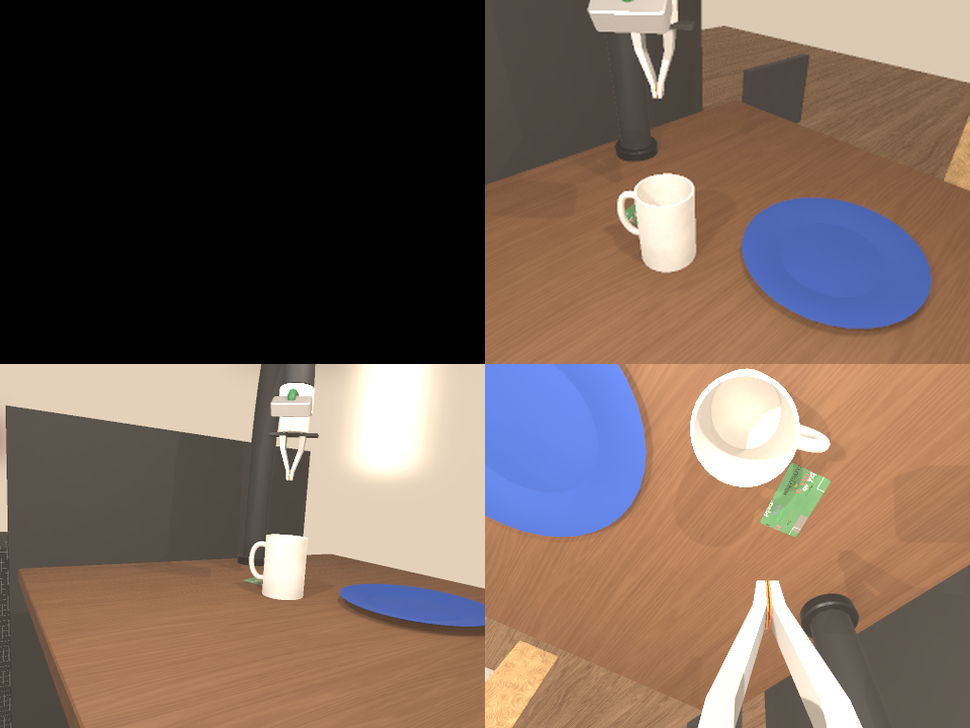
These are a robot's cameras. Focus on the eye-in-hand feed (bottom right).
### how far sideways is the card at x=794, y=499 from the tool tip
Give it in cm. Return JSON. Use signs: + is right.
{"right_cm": 4.7}

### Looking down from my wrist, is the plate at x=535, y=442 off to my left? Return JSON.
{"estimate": true}

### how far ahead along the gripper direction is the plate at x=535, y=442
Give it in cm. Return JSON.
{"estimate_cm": 21.4}

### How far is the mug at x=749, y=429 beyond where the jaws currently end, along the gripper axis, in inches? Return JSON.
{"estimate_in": 8.5}

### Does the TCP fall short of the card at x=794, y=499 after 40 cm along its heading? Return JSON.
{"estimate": false}

